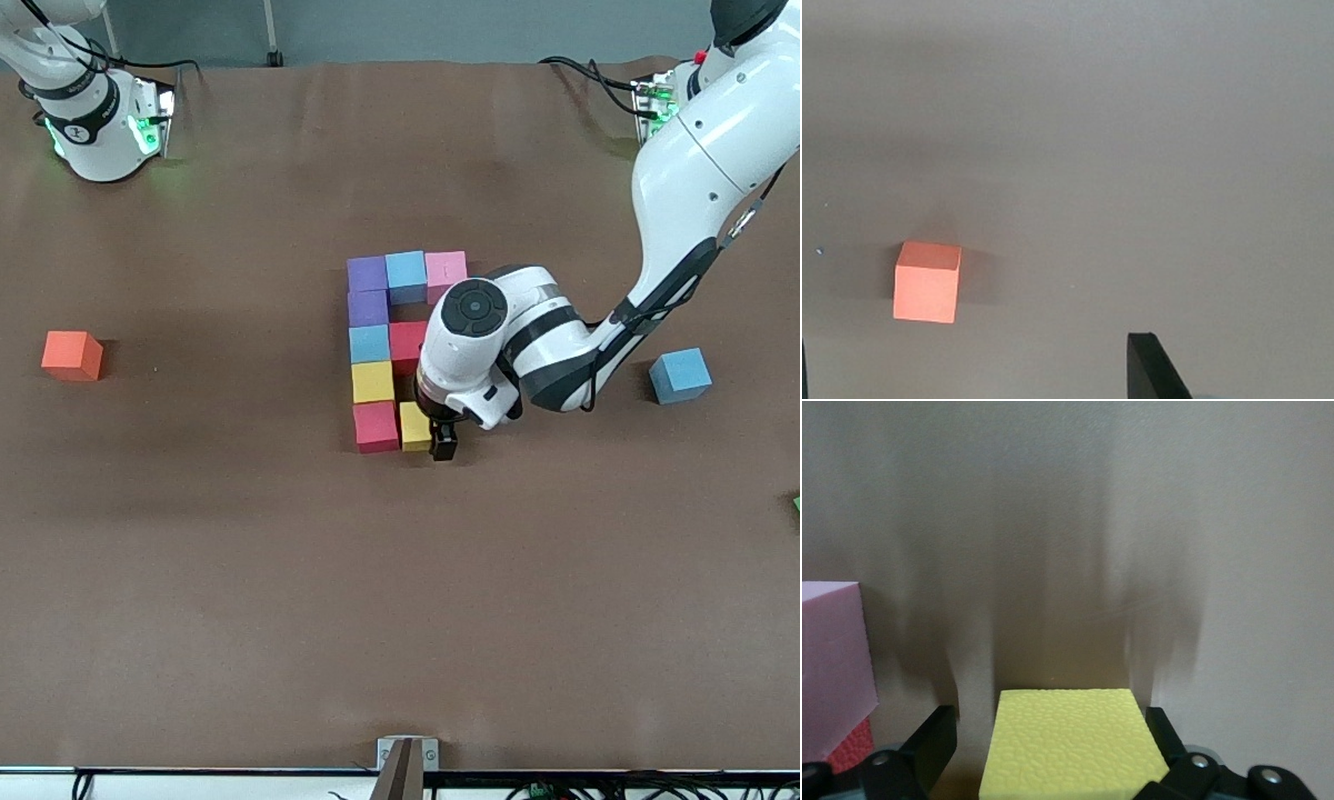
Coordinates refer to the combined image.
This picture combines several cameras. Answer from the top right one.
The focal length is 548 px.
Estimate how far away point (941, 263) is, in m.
0.56
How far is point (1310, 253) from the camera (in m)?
0.60
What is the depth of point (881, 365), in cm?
63.7
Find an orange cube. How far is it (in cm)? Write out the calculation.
Location: (926, 284)
Opposite edges: (923, 320), (930, 243)
Size in pixels = √((930 - 923)² + (320 - 243)²) = 77 px
Actual size ≈ 8.0 cm
Distance from the camera = focal length × actual size / size in pixels = 548 × 8.0 / 77 = 56.9 cm
